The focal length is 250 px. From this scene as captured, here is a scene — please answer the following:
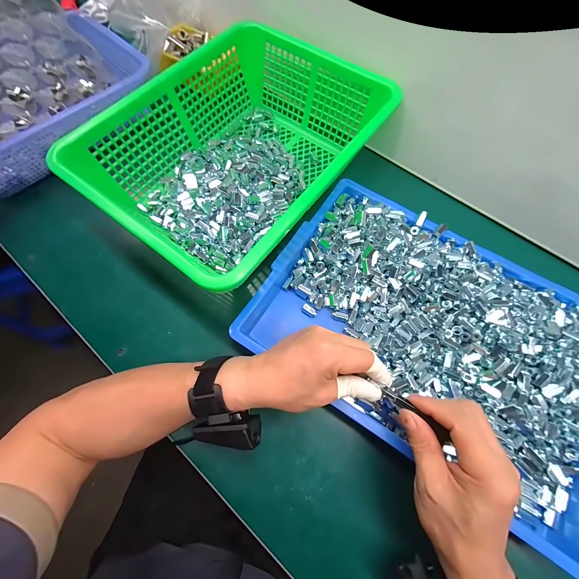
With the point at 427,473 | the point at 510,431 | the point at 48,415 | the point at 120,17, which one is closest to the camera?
the point at 427,473

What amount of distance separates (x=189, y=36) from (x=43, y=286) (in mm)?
537

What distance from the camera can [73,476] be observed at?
241mm

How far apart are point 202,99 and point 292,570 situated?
0.645 meters

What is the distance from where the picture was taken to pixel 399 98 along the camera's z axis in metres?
0.353

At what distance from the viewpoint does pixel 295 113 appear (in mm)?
472

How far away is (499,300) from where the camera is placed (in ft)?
1.061

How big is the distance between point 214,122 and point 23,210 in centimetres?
35.5

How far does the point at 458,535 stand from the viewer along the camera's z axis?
0.194 metres

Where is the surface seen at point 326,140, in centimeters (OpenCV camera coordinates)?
(6.9, -27.8, 47.1)

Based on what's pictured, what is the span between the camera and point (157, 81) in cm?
36.0

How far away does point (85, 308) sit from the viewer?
36.5 centimetres

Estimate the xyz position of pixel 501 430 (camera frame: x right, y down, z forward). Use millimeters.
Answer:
(244, 162, 291)

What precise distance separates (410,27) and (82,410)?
96.8 centimetres

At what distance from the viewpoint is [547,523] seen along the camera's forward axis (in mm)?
270

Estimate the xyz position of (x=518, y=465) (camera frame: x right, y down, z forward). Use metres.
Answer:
(0.254, 0.195, 0.281)

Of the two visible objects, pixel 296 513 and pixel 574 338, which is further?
pixel 574 338

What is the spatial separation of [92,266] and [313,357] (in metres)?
0.370

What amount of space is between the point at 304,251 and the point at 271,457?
26.3 cm

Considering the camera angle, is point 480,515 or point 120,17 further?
point 120,17

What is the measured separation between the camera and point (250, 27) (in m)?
0.407

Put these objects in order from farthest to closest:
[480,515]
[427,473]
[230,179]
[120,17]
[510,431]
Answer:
1. [120,17]
2. [230,179]
3. [510,431]
4. [427,473]
5. [480,515]

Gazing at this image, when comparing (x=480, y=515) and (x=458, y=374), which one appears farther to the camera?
(x=458, y=374)
